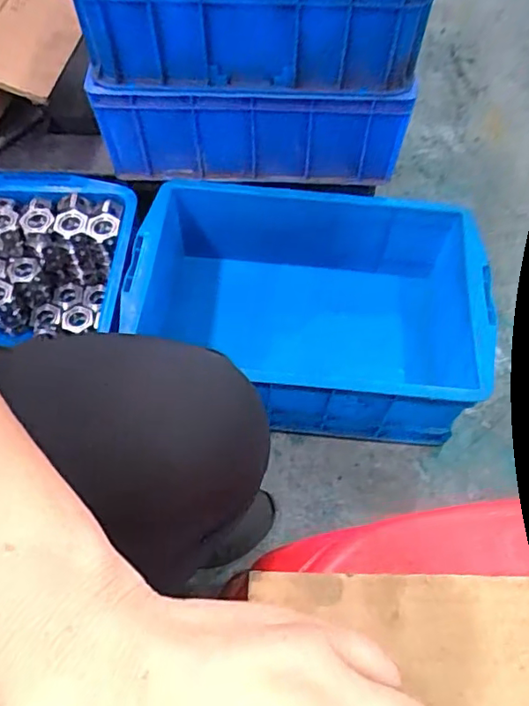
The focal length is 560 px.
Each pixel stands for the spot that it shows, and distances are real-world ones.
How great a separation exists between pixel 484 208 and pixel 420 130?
0.236m

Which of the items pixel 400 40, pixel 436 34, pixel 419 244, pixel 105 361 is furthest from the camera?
pixel 436 34

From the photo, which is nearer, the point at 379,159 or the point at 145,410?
the point at 145,410

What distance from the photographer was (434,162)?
1.070 metres

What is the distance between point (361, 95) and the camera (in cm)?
68.0

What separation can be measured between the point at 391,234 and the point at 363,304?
118 mm

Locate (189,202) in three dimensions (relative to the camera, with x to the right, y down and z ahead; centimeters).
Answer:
(-10.8, -21.4, 80.4)

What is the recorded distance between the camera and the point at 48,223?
792 mm

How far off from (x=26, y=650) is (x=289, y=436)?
0.640 meters

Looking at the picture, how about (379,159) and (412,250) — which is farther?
(412,250)

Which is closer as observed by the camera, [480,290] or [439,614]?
[439,614]

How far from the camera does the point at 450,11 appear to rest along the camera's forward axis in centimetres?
133.8

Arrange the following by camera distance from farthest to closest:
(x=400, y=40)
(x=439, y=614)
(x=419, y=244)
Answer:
(x=419, y=244), (x=400, y=40), (x=439, y=614)

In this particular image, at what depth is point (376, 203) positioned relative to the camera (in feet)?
2.595

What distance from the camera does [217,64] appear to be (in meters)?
0.673

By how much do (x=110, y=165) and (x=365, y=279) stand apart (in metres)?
0.419

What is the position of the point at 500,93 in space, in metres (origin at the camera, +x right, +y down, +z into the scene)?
(0.499, -0.548, 1.194)

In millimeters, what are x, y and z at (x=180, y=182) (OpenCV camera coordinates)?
(-118, -240, 792)

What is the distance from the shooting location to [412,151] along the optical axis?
3.542ft

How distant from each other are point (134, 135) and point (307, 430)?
46.0cm

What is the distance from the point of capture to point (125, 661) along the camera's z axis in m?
0.144

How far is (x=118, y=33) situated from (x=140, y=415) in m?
0.524

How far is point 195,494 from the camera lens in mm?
315
